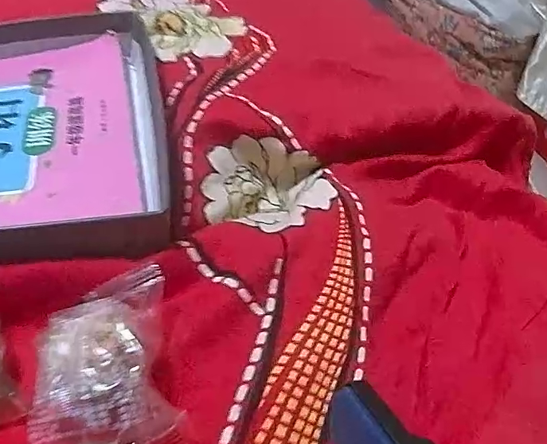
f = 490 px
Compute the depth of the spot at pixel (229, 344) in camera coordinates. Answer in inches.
7.3 inches.
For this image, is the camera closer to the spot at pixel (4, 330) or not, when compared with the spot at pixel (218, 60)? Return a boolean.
True
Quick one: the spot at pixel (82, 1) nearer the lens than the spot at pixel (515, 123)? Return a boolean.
False
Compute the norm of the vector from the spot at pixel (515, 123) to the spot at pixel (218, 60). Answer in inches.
8.5 inches.
